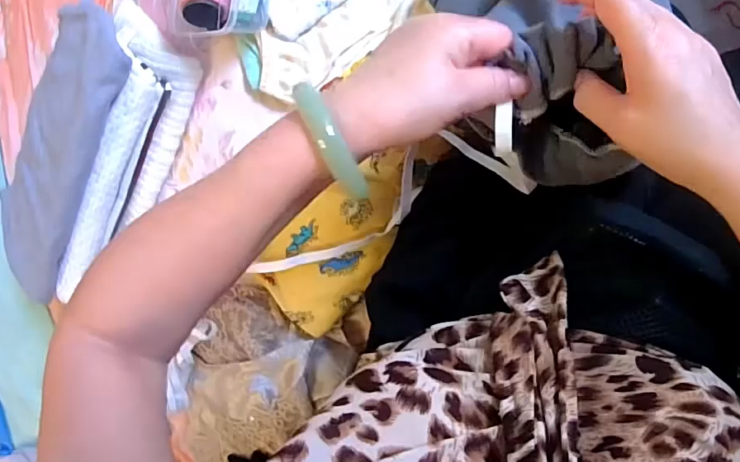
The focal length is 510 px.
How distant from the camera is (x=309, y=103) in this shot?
10.24 inches

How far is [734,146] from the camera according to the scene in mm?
208

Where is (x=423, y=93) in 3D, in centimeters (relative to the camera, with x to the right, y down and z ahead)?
(2.7, -7.2, 25.8)

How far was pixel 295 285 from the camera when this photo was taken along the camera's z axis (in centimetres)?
52.9

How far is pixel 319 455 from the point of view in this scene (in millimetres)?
239

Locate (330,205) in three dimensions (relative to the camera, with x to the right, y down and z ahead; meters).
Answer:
(-0.040, -0.025, 0.517)

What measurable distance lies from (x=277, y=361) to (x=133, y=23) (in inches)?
16.99

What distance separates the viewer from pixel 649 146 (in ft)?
0.77

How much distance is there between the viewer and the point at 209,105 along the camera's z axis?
553 mm

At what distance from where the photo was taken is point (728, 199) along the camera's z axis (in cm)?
21.8

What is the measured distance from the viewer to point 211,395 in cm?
57.7

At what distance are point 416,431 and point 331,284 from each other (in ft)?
0.96

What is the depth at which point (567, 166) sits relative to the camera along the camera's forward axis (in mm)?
350

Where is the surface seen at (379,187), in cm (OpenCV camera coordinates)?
(0.9, -4.3, 50.2)

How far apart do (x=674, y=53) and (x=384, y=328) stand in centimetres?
31.9
